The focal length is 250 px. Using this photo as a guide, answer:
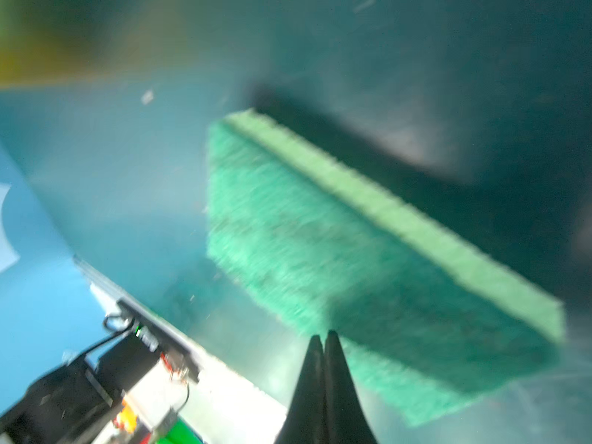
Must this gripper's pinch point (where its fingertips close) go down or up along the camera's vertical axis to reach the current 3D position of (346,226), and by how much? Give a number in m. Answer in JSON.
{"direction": "up", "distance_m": 0.042}

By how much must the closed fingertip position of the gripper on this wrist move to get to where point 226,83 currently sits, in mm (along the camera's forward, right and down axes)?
(1, -36, -95)

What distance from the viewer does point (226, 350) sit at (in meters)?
0.27

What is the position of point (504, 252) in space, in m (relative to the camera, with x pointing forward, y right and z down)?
(0.067, 0.060, 0.008)

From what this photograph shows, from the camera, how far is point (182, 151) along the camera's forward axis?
140 millimetres

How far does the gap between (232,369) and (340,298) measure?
0.795 feet

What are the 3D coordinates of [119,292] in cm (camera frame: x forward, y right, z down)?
(45.3, -29.0, 10.6)

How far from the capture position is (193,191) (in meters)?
0.15

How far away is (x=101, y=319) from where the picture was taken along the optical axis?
67.3 cm

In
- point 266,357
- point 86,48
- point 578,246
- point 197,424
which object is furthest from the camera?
point 197,424

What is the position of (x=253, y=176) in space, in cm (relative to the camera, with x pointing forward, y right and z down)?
(8.8, -1.4, -1.5)

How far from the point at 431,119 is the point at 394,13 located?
26 mm

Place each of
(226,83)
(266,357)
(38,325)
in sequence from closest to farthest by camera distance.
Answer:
(226,83)
(266,357)
(38,325)

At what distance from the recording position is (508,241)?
0.214 feet

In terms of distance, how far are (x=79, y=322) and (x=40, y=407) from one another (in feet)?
1.25

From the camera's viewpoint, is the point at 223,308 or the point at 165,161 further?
the point at 223,308

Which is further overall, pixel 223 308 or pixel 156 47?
pixel 223 308

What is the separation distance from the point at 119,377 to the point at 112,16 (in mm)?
407

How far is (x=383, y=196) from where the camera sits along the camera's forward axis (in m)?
0.08

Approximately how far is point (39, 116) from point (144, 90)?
0.21 m

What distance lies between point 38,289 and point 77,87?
57.7cm

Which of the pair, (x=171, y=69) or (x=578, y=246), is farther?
(x=171, y=69)

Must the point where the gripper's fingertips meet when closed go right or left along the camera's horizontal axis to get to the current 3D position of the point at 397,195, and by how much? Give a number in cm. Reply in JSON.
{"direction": "right", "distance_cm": 2.5}

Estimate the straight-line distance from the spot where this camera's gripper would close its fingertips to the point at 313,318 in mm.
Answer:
9

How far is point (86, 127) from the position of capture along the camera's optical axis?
20.2 cm

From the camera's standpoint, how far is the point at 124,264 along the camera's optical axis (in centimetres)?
34.3

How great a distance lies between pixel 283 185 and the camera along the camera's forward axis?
0.08 metres
